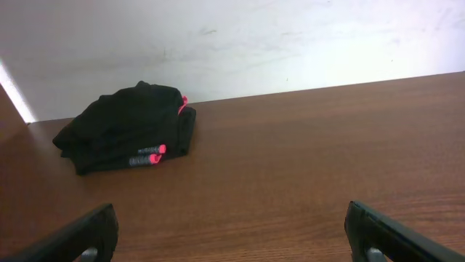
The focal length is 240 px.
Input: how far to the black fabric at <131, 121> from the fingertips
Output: That's about 14.5 in.
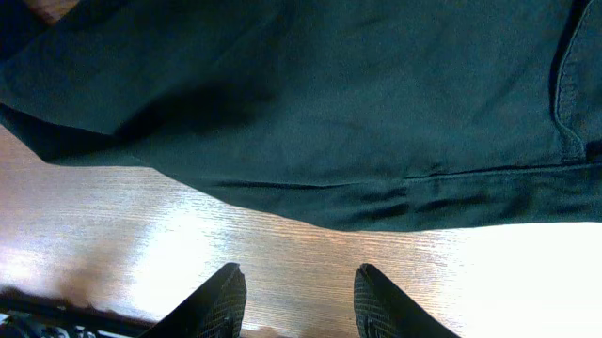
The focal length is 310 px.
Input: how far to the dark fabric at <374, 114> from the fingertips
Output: That's about 4.9 in.
